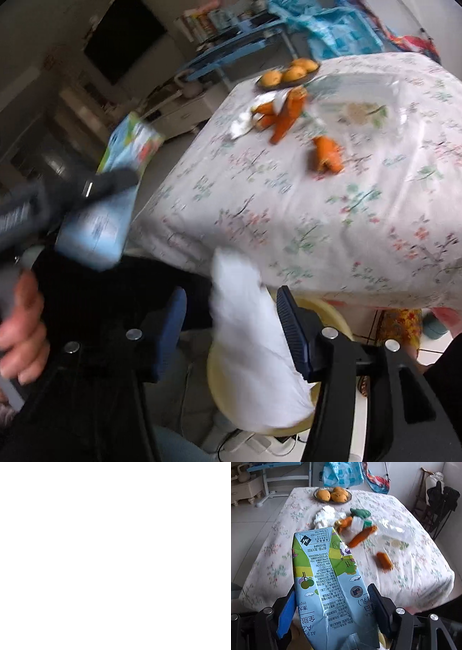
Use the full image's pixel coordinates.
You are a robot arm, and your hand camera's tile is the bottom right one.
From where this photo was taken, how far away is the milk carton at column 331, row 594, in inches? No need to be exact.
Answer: roughly 4 inches
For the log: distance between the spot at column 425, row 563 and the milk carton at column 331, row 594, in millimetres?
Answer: roughly 300 millimetres
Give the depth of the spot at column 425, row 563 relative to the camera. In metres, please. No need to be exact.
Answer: roughly 0.29 metres
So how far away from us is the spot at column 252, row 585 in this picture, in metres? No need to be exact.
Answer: roughly 0.18 metres
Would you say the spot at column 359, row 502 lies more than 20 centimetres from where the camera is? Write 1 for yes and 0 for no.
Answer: 1
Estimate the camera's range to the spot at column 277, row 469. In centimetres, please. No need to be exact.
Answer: roughly 110 centimetres
